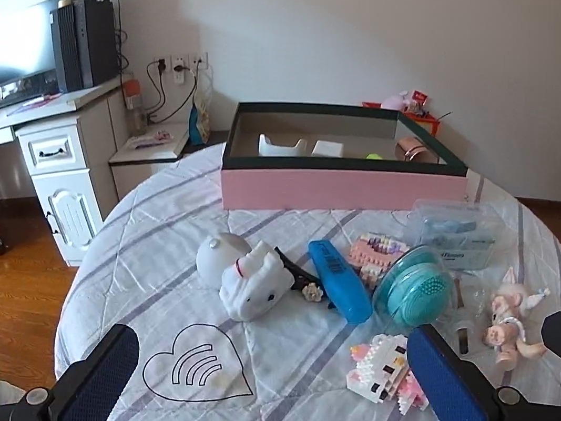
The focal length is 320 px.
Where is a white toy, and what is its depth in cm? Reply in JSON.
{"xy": [258, 280], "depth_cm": 20.7}
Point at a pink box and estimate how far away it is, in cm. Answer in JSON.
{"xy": [255, 182], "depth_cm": 33.0}
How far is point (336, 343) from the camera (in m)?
0.207
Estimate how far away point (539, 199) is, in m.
1.794
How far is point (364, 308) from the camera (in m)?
0.198
